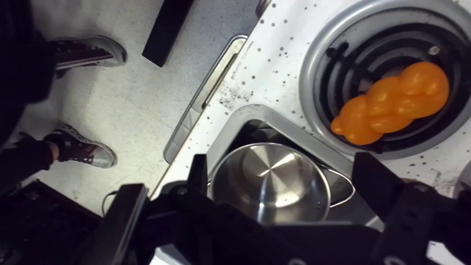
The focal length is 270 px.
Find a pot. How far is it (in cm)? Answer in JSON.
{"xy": [265, 180], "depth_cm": 30.4}
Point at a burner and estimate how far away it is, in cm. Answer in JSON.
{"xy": [338, 82], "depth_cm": 21.9}
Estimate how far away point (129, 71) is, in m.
0.891
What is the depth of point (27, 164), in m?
0.830
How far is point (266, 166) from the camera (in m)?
0.296
